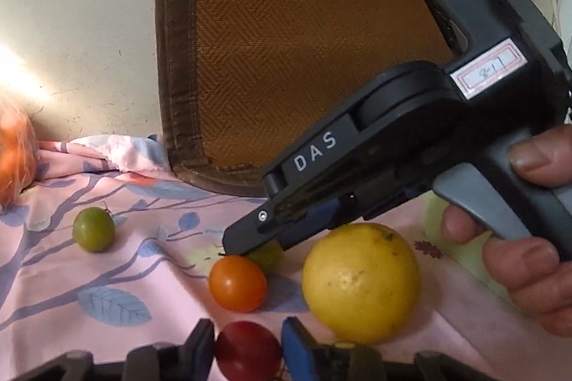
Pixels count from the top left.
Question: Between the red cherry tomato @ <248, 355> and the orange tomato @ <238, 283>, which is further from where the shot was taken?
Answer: My answer is the orange tomato.

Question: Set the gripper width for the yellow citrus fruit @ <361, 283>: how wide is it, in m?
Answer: Around 0.060 m across.

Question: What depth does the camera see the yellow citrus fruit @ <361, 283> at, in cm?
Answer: Around 17.6 cm.

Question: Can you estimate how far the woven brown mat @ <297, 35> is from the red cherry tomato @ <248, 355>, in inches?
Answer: 12.9 in or so.

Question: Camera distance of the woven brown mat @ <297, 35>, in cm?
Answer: Maybe 35.0 cm.

